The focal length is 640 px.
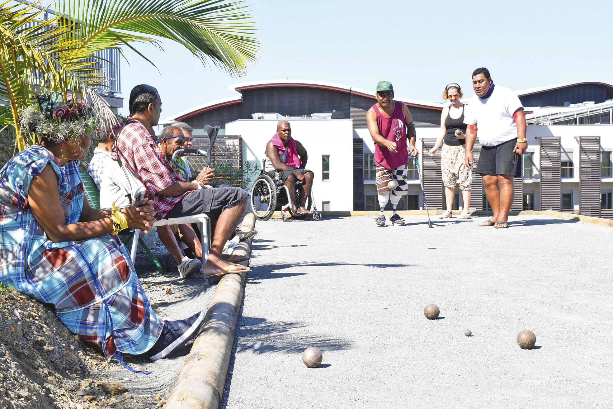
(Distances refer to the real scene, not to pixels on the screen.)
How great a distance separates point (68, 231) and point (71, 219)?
25 centimetres

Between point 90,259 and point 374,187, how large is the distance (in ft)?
120

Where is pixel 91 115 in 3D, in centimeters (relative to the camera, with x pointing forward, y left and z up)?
(317, 107, 44)

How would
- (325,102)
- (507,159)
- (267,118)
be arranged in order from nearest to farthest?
(507,159) → (267,118) → (325,102)

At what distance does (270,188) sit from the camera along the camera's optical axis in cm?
973

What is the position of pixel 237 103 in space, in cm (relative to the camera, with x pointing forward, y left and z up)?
(3838, 419, 608)

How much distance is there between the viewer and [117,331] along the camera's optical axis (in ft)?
9.41

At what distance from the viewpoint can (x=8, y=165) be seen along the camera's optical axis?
9.23 feet

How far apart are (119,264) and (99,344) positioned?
37 cm

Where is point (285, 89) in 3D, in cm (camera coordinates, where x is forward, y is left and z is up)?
(3866, 129, 696)

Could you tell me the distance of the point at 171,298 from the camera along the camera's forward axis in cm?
433

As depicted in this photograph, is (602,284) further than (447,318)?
Yes

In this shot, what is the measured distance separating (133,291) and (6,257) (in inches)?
22.1

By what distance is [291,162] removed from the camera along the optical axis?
33.0ft

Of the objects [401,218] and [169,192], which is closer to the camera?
[169,192]

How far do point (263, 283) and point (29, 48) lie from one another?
2.19 m

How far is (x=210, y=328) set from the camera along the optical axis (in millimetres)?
2969

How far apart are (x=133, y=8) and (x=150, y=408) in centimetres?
306

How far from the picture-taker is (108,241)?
9.75ft

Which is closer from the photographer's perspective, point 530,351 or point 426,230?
point 530,351

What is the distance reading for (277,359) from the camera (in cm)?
284

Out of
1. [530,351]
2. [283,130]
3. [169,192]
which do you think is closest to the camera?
[530,351]

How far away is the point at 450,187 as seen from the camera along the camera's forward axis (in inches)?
379
